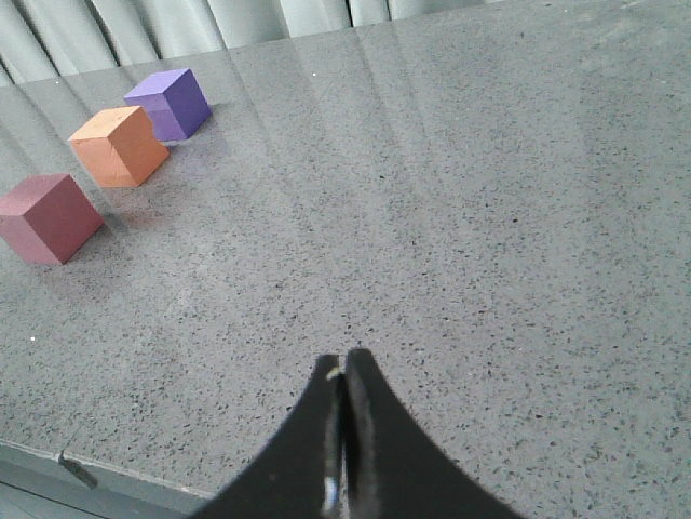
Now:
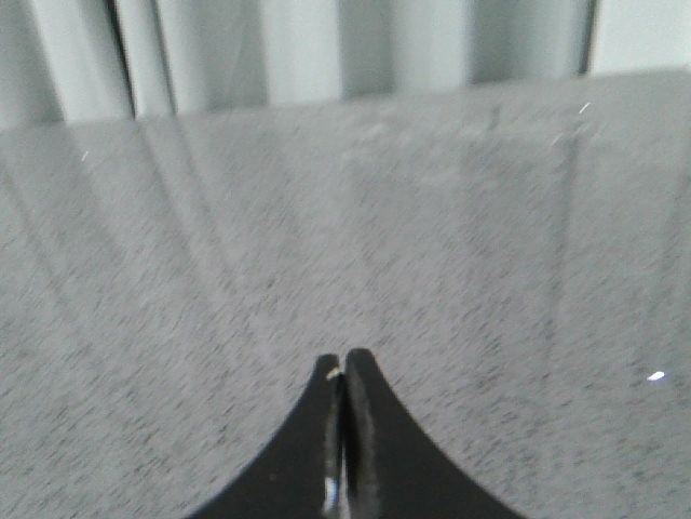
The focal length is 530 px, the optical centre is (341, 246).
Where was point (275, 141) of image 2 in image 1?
[502, 45]
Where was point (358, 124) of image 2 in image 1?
[601, 18]
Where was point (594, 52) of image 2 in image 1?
out of view
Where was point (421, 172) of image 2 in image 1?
[684, 83]
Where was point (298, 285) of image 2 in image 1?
[544, 225]
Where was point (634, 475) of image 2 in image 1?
out of view
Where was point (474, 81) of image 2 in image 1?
out of view
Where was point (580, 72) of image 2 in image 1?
out of view
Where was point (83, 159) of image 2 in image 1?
[315, 76]
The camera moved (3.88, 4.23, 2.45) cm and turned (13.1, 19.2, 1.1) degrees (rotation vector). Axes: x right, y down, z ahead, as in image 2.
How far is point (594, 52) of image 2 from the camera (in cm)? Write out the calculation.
Match in image 1: out of view, so can't triangulate
Estimated depth: about 65.9 cm
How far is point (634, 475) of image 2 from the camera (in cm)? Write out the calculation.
Match in image 1: out of view, so can't triangulate
Estimated depth: about 20.6 cm
